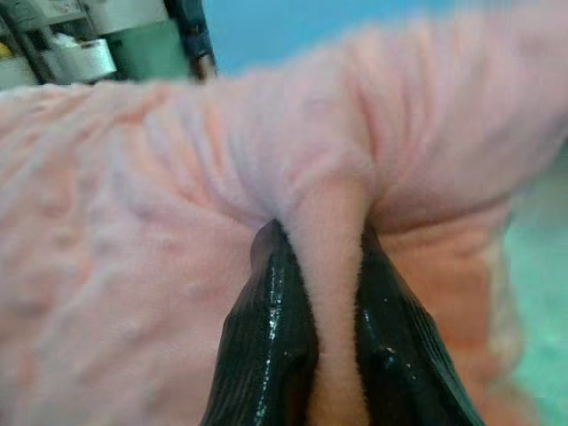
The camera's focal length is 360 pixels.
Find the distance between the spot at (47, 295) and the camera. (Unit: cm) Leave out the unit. 11.0
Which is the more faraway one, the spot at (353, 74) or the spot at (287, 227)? spot at (353, 74)
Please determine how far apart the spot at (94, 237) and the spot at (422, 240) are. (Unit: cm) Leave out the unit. 9.8
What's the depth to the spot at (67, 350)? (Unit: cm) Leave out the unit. 9.8
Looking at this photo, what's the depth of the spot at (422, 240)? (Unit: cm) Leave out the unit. 9.9
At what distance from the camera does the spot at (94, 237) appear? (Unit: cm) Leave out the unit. 11.3
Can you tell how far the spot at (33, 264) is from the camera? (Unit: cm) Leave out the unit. 11.5
